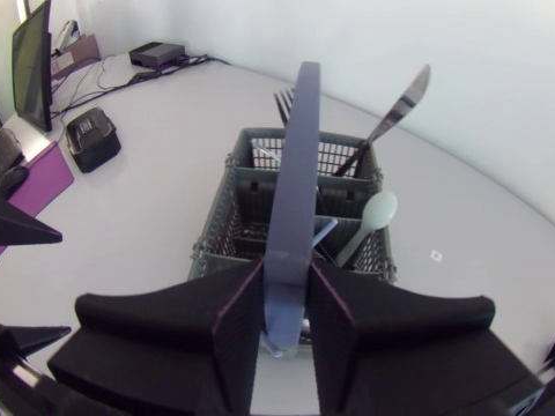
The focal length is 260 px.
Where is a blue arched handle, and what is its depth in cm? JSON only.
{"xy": [298, 162], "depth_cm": 11.7}
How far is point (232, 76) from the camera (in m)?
0.663
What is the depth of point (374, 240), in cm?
22.1
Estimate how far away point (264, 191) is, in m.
0.268
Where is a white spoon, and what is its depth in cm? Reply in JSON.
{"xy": [375, 214], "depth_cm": 21.7}
